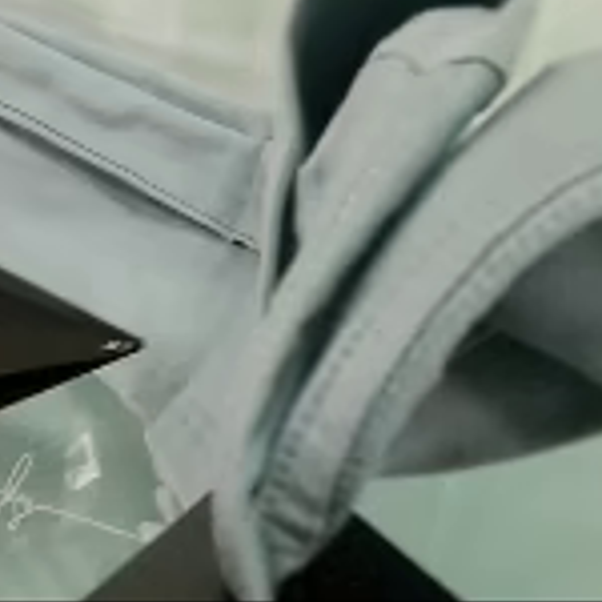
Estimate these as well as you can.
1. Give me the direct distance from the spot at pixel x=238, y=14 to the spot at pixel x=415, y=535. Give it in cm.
Between the spot at pixel x=238, y=14 and the spot at pixel x=415, y=535, the distance is 26 centimeters.
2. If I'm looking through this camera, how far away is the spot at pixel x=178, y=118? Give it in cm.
As far as I can tell, the spot at pixel x=178, y=118 is 44 centimeters from the camera.
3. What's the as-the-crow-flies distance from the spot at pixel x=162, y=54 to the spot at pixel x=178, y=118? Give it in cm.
Going straight from the spot at pixel x=162, y=54 to the spot at pixel x=178, y=118 covers 4 centimeters.
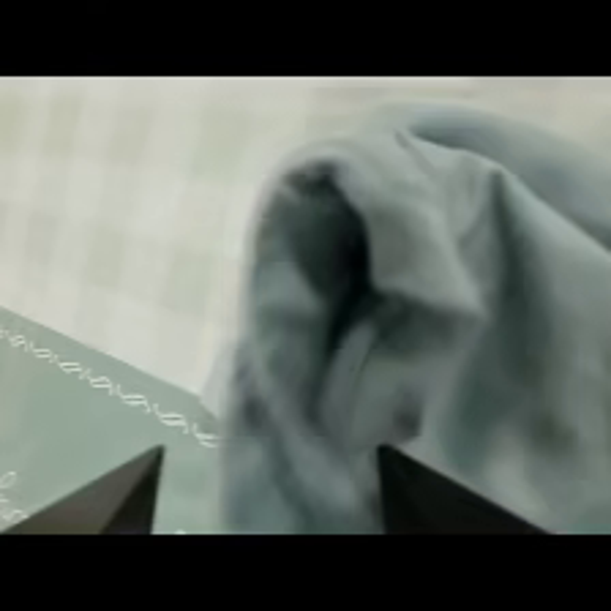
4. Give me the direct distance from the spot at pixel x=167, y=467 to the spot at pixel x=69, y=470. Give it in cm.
Between the spot at pixel x=167, y=467 and the spot at pixel x=69, y=470, the distance is 11 centimeters.
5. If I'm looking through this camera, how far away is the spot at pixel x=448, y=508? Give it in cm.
As far as I can tell, the spot at pixel x=448, y=508 is 15 centimeters from the camera.
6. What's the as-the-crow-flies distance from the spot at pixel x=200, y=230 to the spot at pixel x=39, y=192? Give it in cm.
Going straight from the spot at pixel x=200, y=230 to the spot at pixel x=39, y=192 covers 20 centimeters.
